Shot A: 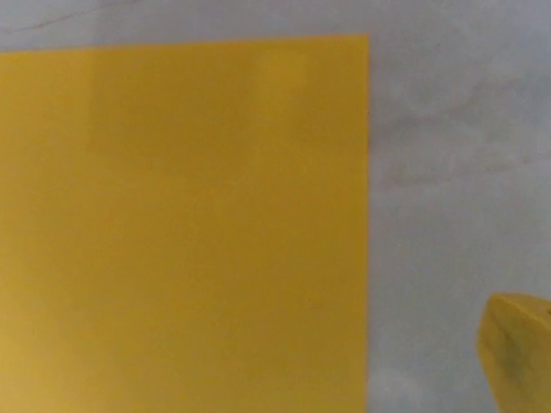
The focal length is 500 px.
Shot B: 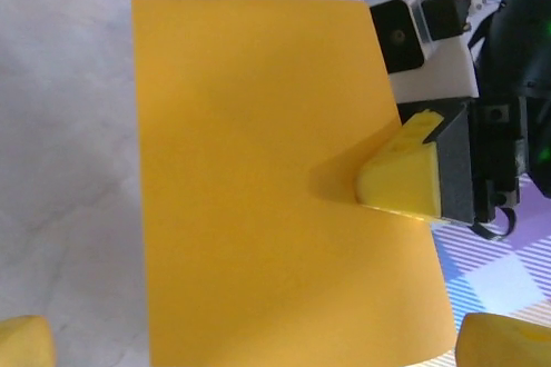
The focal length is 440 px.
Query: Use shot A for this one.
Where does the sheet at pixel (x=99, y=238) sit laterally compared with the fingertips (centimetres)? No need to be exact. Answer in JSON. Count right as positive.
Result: {"right_cm": -3}
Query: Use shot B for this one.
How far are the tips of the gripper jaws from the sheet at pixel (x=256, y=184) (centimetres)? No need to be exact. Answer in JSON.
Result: {"value_cm": 10}
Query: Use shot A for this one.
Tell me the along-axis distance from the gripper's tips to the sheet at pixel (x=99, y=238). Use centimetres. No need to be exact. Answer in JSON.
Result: {"value_cm": 4}
